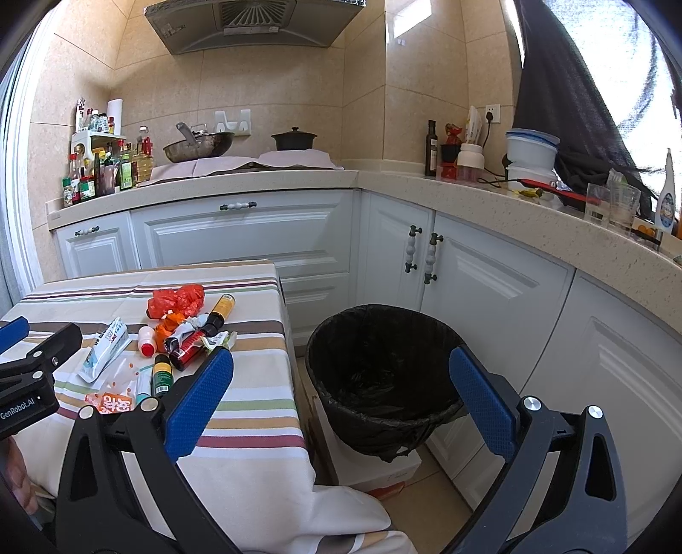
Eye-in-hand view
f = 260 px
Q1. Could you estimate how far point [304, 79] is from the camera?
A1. It's 1.109 m away.

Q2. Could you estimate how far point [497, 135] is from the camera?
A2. It's 0.843 m away.

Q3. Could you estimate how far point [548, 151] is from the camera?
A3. It's 0.535 m away.

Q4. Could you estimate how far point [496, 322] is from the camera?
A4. It's 0.411 m away.

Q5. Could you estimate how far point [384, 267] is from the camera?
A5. It's 0.811 m away.

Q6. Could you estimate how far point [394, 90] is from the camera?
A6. It's 0.831 m away.

